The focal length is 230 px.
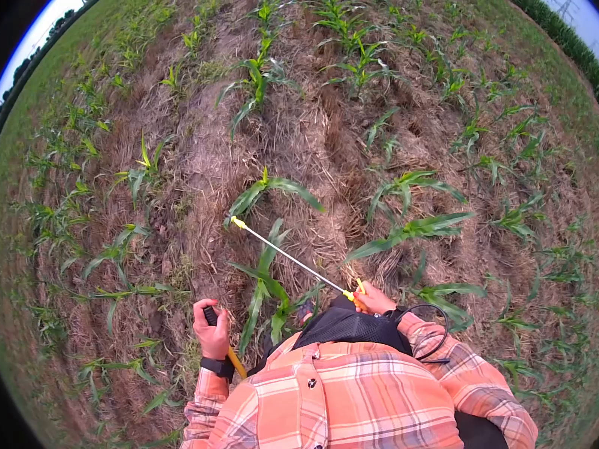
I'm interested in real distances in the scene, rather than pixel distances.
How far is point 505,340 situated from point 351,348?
1830mm

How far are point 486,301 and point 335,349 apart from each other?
5.376 feet

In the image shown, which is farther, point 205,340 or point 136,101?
point 136,101

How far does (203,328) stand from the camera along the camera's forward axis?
36.2cm

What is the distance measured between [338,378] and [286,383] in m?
0.060

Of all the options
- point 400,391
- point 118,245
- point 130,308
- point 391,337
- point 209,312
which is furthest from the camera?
point 130,308

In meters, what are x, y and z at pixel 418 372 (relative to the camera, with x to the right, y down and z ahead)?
(0.140, 0.181, 0.209)

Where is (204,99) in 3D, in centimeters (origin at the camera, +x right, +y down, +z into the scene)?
(-75.3, -96.3, 149.1)

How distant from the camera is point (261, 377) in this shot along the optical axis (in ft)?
0.800

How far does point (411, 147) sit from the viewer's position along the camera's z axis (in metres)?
1.251

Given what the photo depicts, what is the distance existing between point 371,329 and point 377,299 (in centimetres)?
15.7

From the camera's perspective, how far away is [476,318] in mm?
1092

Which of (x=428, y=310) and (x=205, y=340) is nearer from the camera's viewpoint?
(x=205, y=340)

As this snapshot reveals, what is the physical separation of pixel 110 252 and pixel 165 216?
49.0 cm

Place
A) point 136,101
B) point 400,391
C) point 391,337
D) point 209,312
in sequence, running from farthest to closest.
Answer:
point 136,101 → point 209,312 → point 391,337 → point 400,391

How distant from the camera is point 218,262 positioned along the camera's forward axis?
117.9 cm

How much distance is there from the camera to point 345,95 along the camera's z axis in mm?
1455

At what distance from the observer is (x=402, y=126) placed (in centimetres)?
139.1

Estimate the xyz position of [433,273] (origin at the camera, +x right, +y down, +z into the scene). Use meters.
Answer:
(0.743, 0.274, 1.103)

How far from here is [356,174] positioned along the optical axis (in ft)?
3.842

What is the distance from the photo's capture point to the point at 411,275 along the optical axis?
3.861 feet

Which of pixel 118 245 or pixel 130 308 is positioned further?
pixel 130 308

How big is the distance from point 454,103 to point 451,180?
2.785 ft
